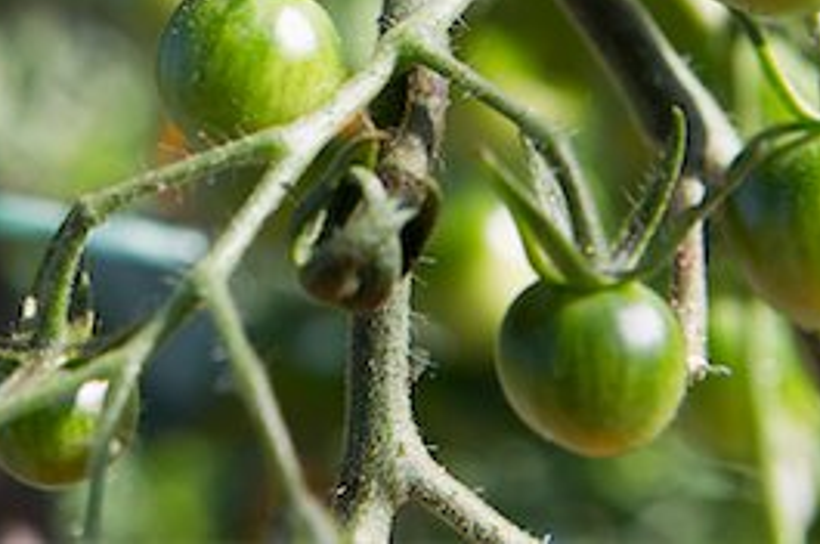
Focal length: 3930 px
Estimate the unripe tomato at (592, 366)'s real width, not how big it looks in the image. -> Measured across, the unripe tomato at (592, 366) comes to 1.9 cm.
